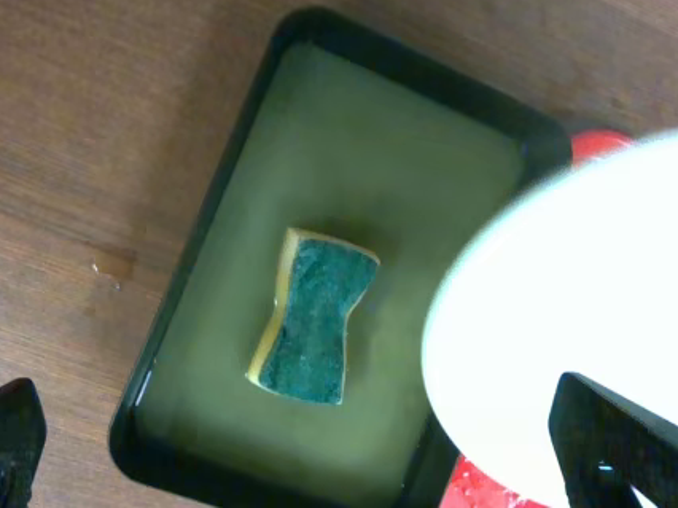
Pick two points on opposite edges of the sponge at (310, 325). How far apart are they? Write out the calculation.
Physical size ≈ 9.2 cm
Opposite edges: (291, 397), (335, 237)
Size in the image = √((335 − 291)² + (397 − 237)²) = 166 px
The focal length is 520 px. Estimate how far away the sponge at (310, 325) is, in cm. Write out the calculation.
Distance from the camera = focal length × physical size / size in the image = 520 × 9.2 / 166 = 28.8 cm
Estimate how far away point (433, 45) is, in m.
0.333
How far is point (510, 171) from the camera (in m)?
0.333
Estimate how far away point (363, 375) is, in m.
0.322
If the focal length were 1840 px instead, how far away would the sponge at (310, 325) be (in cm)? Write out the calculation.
Distance from the camera = focal length × physical size / size in the image = 1840 × 9.2 / 166 = 102.0 cm
